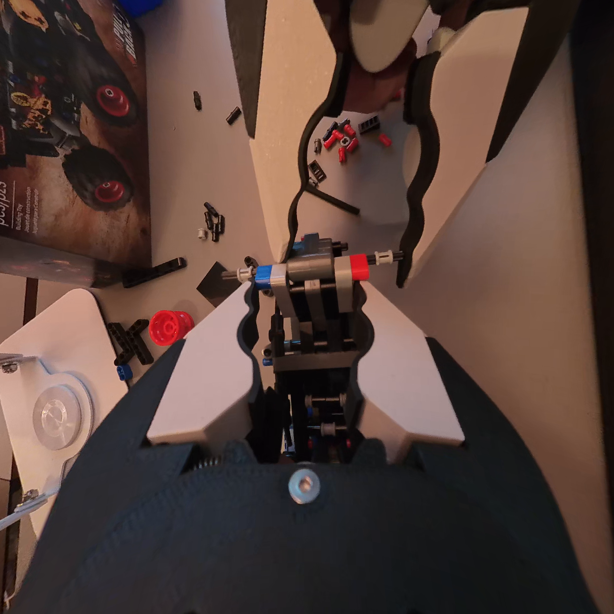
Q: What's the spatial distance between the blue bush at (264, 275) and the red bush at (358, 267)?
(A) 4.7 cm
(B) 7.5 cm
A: A
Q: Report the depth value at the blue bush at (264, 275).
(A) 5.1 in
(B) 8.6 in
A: A
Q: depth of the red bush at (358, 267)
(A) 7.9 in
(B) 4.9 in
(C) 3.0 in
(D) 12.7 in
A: B
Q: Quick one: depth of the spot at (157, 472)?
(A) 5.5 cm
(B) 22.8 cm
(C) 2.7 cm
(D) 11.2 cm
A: A
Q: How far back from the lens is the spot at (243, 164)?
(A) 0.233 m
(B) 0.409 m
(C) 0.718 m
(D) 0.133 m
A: A
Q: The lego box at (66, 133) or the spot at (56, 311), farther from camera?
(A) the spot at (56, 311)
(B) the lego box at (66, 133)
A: A
